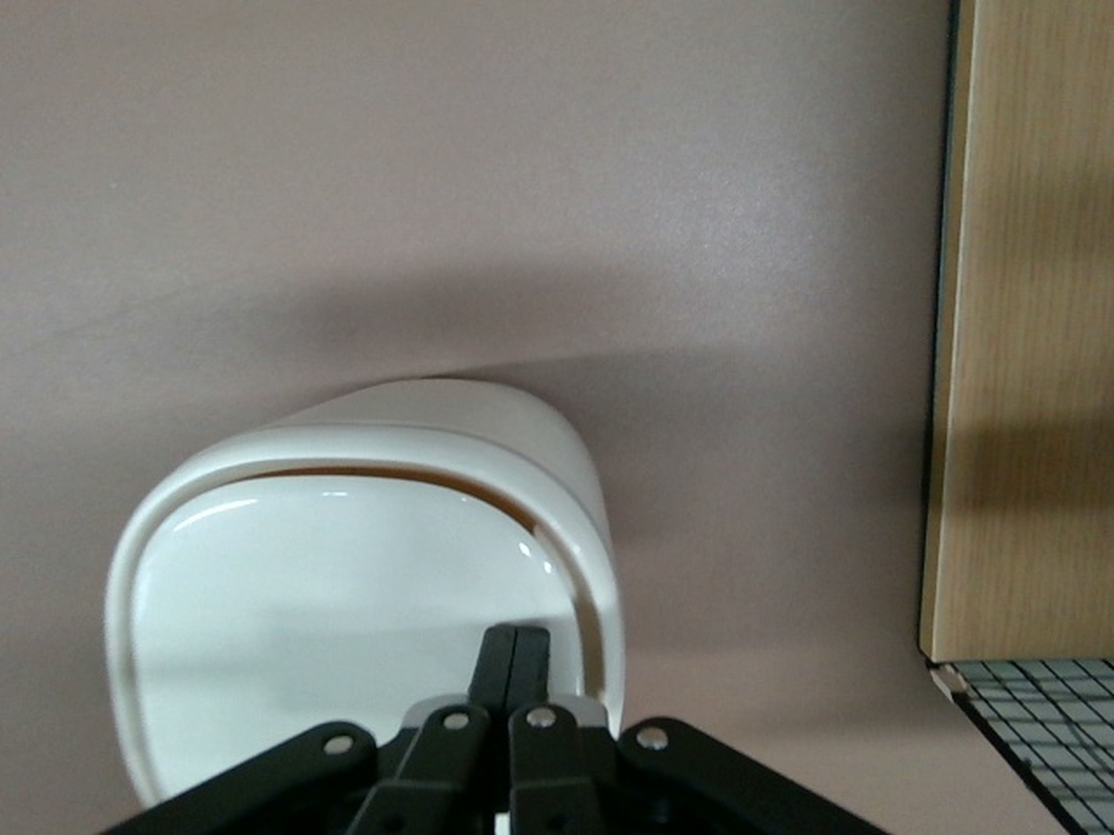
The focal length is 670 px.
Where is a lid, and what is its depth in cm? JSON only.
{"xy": [300, 601], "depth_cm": 16.0}
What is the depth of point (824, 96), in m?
0.26
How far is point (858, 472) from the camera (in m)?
0.29
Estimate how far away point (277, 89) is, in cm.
26.8
